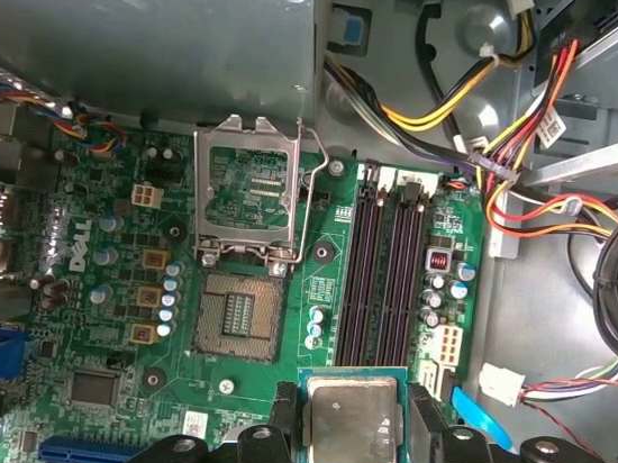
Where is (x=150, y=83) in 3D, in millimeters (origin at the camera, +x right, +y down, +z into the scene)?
(-64, -59, 180)

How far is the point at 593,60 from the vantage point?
0.180 meters

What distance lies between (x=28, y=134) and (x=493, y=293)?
0.246 meters

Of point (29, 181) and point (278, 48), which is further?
point (29, 181)

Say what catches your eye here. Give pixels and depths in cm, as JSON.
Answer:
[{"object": "motherboard", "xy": [109, 236], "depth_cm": 22.5}, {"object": "cpu", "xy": [352, 425], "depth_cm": 15.0}]

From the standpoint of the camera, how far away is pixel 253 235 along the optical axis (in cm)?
21.8

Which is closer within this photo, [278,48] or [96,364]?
[278,48]

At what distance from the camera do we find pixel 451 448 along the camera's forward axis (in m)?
0.100

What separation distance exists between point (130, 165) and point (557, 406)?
259 mm

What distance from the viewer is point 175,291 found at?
22.0cm

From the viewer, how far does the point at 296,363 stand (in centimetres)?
22.3

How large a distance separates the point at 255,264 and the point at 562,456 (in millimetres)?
154

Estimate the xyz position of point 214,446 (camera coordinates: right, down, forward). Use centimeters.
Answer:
(-4.7, 10.7, 22.1)

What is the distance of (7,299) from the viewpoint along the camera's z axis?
0.676ft

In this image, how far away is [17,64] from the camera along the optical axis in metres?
0.179

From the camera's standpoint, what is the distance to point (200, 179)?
0.678 ft

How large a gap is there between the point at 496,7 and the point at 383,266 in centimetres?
15.3
